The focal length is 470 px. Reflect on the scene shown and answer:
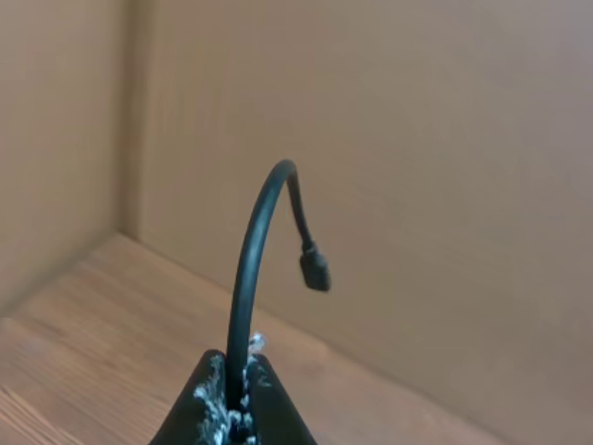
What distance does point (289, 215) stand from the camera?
2.529ft

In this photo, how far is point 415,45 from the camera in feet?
1.892

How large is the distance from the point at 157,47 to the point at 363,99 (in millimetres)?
349

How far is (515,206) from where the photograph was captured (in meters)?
0.621

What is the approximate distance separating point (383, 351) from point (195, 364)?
12.61 inches

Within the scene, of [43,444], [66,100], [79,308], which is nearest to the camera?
[43,444]

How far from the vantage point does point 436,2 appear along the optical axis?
0.545 metres

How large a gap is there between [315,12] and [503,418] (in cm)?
67.9

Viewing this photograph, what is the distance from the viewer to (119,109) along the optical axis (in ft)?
2.674

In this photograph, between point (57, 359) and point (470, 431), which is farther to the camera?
point (470, 431)

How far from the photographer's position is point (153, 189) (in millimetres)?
878

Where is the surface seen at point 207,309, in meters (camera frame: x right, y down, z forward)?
(-0.167, 0.163, 0.862)

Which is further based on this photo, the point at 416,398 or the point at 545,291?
the point at 416,398

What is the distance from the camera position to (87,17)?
656 mm

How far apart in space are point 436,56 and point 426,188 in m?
0.173

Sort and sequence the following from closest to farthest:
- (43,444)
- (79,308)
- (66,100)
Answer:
(43,444)
(66,100)
(79,308)

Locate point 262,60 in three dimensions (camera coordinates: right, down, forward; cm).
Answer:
(-5.1, -23.4, 66.4)

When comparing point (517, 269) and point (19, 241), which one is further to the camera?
point (19, 241)

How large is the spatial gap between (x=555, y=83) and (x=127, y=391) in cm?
70.0

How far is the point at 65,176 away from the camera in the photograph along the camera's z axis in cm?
75.4

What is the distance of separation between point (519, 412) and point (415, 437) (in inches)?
6.38

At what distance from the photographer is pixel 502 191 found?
617 mm

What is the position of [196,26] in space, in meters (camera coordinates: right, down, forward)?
(-0.151, -0.296, 0.681)
